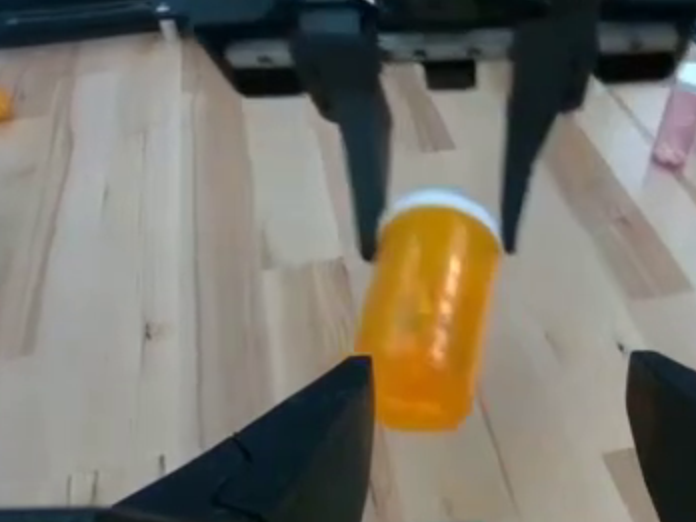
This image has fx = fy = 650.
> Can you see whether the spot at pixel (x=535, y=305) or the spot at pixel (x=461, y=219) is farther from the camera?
Probably the spot at pixel (x=535, y=305).
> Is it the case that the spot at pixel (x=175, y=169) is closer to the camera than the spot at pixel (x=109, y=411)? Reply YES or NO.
NO
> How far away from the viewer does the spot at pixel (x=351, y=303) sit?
The depth is 33.8 cm.
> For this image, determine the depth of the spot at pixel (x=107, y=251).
Approximately 38.1 cm.
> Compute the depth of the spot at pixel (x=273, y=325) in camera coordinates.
It's about 33.3 cm away.
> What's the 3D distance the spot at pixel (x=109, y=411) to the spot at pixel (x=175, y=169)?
Roughly 17.5 cm in a straight line.
